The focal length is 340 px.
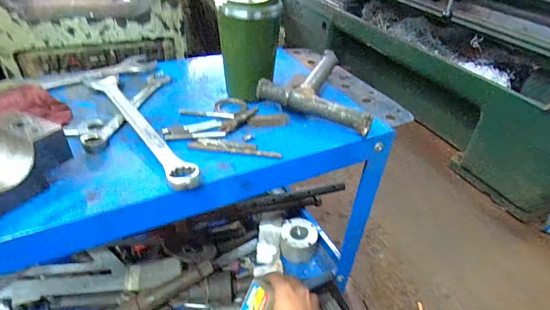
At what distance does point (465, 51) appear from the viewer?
5.400ft

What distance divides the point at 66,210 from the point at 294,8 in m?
2.252

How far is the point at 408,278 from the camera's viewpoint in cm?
107.5

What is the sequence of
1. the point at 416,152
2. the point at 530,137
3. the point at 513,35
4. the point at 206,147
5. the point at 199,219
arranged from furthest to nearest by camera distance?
the point at 416,152, the point at 513,35, the point at 530,137, the point at 199,219, the point at 206,147

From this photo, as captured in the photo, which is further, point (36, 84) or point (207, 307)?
point (207, 307)

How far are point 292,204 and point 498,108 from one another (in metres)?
0.976

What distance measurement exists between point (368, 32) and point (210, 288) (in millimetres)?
1588

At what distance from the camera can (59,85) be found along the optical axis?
0.501m

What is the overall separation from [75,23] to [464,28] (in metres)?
1.633

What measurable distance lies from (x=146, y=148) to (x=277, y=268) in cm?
38.7

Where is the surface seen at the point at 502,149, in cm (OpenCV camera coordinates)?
(88.2, -2.1, 129.4)

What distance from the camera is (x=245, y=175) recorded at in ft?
1.275

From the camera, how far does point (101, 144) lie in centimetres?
40.6

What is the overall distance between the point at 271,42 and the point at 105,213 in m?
0.304

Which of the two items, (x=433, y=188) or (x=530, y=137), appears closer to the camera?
(x=530, y=137)

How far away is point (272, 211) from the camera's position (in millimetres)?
770

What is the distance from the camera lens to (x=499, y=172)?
4.366 ft

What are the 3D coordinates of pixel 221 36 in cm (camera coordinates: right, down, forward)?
(-7.3, -16.2, 47.8)

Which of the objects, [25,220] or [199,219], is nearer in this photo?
[25,220]

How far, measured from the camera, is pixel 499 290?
3.433 ft

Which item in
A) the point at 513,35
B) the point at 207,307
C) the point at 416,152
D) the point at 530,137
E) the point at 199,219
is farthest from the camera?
the point at 416,152

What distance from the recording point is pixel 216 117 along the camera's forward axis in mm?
469

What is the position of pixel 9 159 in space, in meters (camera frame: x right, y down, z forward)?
(-0.244, 0.005, 0.323)
